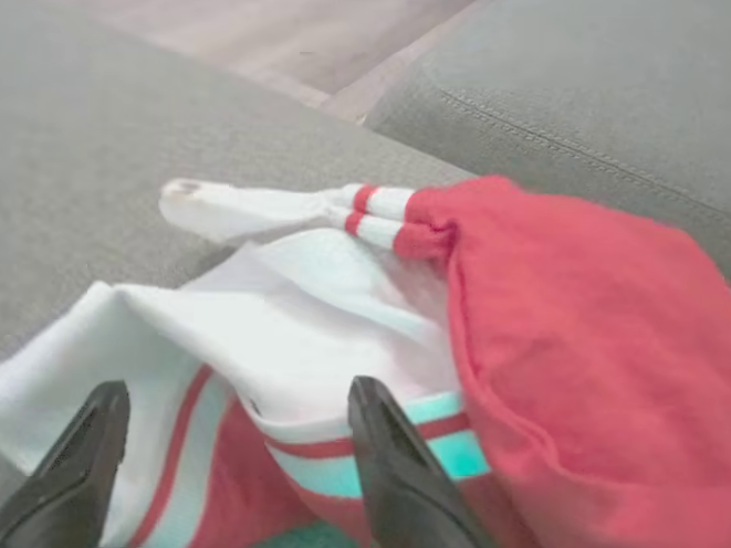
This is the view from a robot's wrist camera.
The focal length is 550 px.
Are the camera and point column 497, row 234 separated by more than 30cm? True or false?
False
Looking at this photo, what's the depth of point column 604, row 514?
9.6cm
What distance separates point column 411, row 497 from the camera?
7.9cm
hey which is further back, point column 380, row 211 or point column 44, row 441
Point column 380, row 211
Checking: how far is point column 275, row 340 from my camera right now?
11.9cm
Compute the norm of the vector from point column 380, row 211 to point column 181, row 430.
7.1cm
